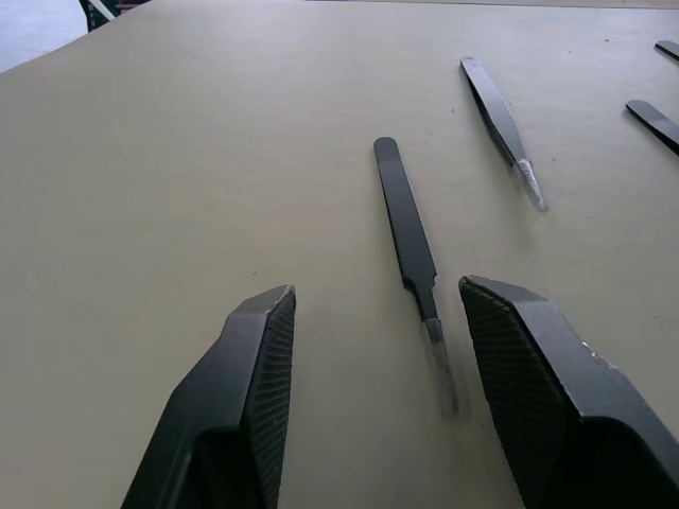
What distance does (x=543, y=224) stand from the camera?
0.125 m

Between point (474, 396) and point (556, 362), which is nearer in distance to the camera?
point (556, 362)

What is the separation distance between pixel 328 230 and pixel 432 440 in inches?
2.57

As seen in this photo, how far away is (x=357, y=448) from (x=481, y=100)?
0.146 meters

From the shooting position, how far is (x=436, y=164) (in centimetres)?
14.8

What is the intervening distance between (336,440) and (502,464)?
3.2 cm

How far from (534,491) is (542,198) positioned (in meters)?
0.092

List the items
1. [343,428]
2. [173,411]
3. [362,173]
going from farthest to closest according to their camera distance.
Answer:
1. [362,173]
2. [343,428]
3. [173,411]

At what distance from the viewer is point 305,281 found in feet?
0.380

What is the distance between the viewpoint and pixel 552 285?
0.108 metres

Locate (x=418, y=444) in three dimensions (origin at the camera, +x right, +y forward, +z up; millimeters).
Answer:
(16, 83, -38)

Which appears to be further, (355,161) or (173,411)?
(355,161)

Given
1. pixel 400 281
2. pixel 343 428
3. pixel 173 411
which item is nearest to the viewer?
pixel 173 411

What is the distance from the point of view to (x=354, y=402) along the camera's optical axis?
0.090 meters

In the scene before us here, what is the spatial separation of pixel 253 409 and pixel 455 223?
0.088 m

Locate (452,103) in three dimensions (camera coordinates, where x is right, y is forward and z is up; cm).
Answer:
(4.8, 17.7, 6.4)

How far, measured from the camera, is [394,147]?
0.506 ft

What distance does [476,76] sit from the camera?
7.33 inches

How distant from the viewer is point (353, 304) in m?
0.109

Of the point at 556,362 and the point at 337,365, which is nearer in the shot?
the point at 556,362

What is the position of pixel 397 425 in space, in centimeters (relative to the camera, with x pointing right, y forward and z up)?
(1.2, 8.6, -3.6)

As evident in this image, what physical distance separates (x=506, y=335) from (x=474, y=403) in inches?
0.83

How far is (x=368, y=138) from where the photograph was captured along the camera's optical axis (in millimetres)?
160
